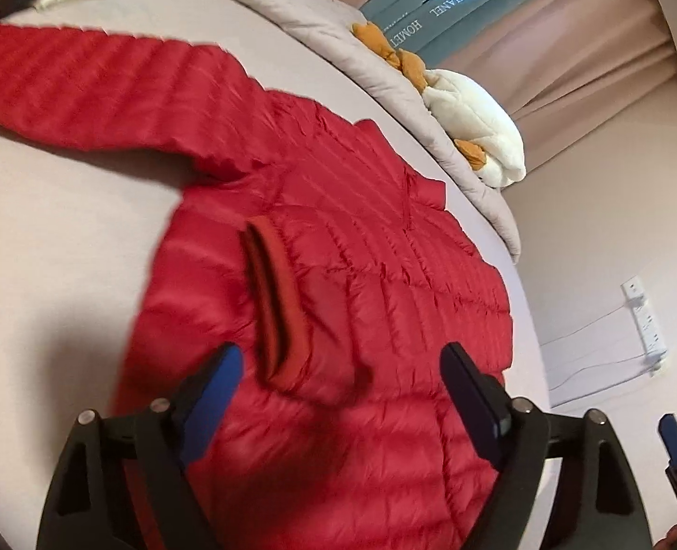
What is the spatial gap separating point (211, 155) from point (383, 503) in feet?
0.736

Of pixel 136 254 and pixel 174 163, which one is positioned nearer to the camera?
pixel 136 254

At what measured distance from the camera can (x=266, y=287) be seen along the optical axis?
14.1 cm

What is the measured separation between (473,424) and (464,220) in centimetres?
62.4

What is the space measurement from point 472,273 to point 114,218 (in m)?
0.327

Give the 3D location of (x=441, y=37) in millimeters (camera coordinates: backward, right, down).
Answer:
(-919, 460, -1073)

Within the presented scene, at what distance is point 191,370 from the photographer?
11.0cm

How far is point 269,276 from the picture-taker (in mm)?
141

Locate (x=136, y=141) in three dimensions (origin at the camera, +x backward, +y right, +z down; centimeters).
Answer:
(-11.8, -11.2, -7.2)

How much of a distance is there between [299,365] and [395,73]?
75.9cm

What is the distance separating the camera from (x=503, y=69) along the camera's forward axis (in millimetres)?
961

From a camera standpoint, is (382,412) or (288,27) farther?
(288,27)

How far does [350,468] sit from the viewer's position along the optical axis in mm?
130

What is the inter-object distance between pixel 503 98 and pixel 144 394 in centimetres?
165.3

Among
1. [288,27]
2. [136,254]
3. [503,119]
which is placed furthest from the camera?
[503,119]

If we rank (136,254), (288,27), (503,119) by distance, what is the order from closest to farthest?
1. (136,254)
2. (288,27)
3. (503,119)

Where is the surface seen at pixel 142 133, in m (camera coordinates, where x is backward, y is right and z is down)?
(-0.119, -0.109, -0.077)

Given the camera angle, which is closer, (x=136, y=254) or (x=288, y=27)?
(x=136, y=254)

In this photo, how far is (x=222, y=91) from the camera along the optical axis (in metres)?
0.170

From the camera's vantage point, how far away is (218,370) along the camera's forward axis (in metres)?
0.091

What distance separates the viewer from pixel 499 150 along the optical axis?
0.725m

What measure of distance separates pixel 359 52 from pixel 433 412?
0.712 meters

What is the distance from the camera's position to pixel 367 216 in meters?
0.270
